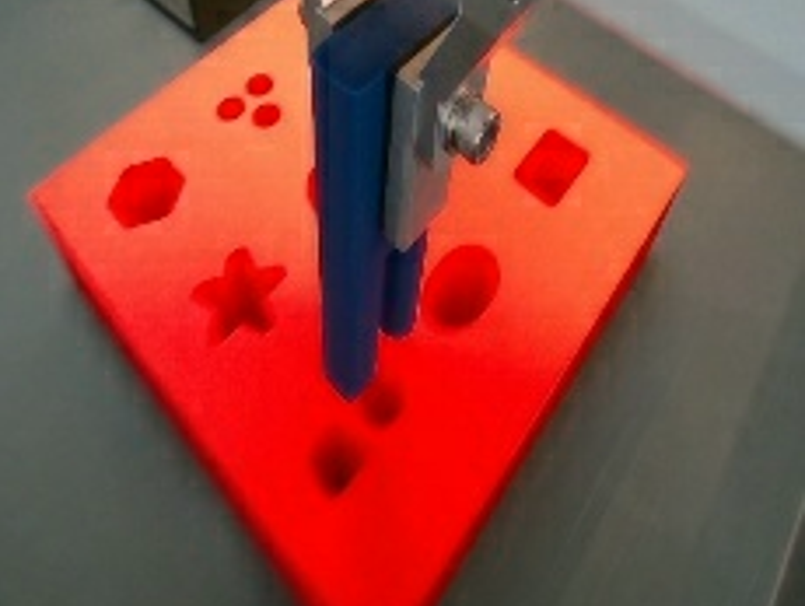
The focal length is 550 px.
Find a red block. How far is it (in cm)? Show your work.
Position in the image: (190, 225)
Edge pixels: (82, 154), (537, 429)
Size in the image = √((537 − 82)² + (429 − 154)²) = 532 px
True size ≈ 23.4 cm
Depth = focal length × true size ÷ size in the image = 550 × 23.4 ÷ 532 = 24.2 cm
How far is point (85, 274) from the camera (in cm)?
24.2
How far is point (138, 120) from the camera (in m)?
0.29
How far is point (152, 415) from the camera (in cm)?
26.4
